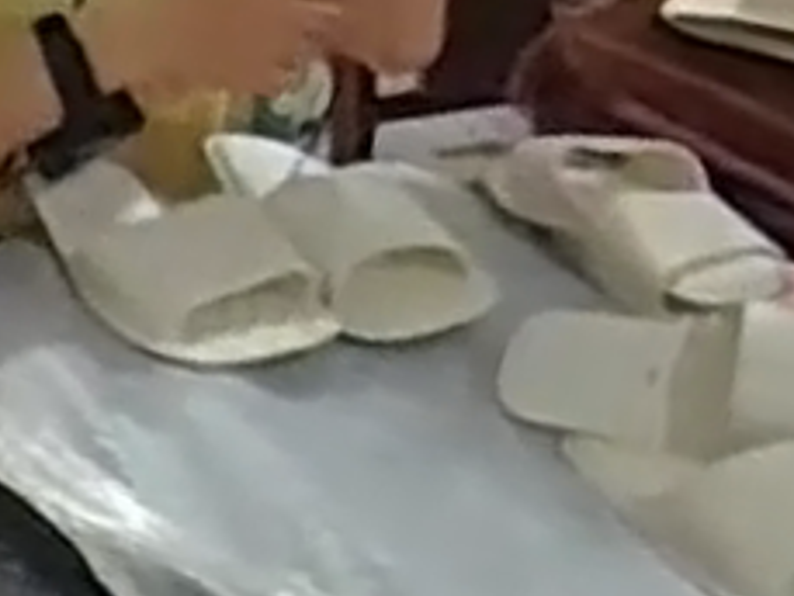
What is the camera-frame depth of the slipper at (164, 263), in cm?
131.2
